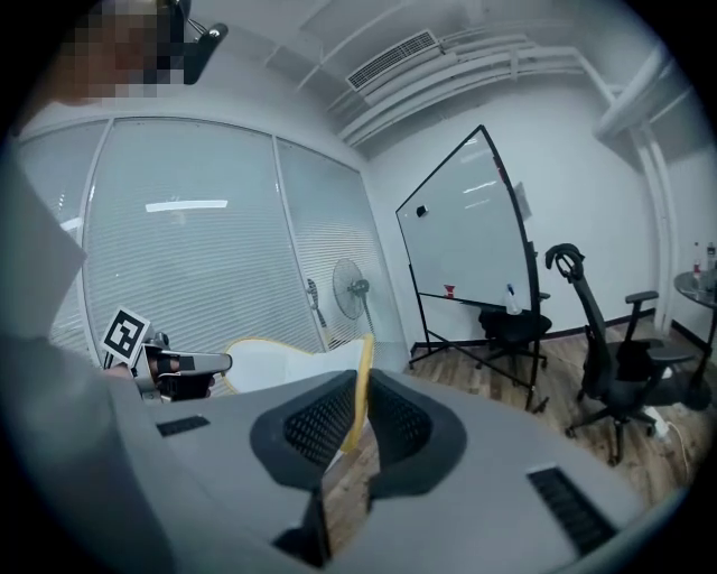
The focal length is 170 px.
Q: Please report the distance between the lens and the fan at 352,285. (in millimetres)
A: That's 1349 mm.
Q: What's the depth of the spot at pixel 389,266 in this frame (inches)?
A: That's 76.6 in.
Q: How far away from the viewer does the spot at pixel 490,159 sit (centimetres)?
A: The camera is 54.2 cm from the spot at pixel 490,159.
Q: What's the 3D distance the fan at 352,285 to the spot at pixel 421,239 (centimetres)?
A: They're about 70.0 cm apart.
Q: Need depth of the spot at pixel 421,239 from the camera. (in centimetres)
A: It's about 134.9 cm away.
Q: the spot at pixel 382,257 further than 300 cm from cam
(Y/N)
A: N.
